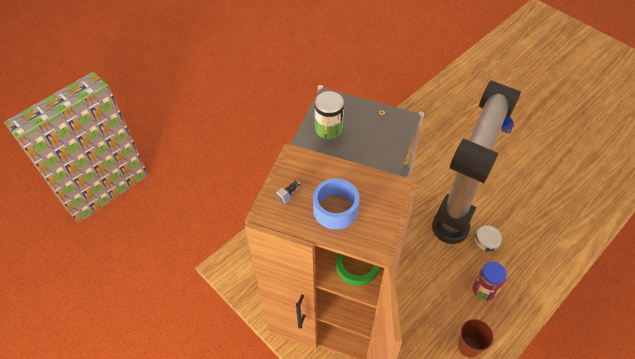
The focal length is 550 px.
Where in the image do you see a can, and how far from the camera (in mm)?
[487,238], 1786 mm

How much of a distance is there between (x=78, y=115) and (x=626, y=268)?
2.48 meters

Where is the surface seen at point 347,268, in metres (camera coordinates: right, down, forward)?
(0.072, 0.212, 1.305)

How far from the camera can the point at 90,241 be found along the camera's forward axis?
8.476ft

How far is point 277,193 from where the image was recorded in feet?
3.77

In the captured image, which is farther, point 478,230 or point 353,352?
point 478,230

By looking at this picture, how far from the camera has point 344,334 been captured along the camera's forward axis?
163.1 centimetres

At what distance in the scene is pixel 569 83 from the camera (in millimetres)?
2239

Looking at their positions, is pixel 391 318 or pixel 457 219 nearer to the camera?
pixel 391 318

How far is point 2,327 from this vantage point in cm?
234.5

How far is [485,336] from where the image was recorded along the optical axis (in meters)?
1.57

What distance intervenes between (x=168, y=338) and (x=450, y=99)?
1.53 metres

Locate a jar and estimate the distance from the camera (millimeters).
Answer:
(489, 280), 1601 millimeters

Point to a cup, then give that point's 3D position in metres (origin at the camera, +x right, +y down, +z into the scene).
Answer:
(475,337), at (0.465, 0.467, 1.620)

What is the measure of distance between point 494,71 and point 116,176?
70.51 inches

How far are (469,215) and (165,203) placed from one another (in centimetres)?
157.5

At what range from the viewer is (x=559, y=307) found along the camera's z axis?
93.42 inches

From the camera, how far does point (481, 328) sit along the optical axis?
61.98 inches

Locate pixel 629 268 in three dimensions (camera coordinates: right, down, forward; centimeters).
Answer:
(140.6, 40.0, 247.8)

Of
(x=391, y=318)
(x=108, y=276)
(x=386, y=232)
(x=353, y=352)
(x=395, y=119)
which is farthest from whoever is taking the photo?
(x=108, y=276)
